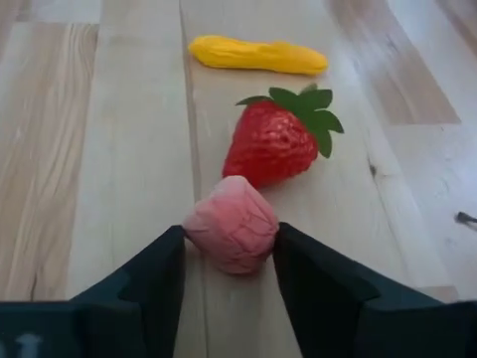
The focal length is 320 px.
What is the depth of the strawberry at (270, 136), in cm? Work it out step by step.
Real size ≈ 3.8 cm
Opposite edges: (229, 149), (335, 116)
Apparent size = √((335 - 229)² + (149 - 116)²) = 111 px
Depth = focal length · real size / apparent size = 320 · 3.8 / 111 = 11.0 cm
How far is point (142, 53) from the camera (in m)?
0.16
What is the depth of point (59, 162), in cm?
12.7
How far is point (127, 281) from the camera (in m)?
0.07
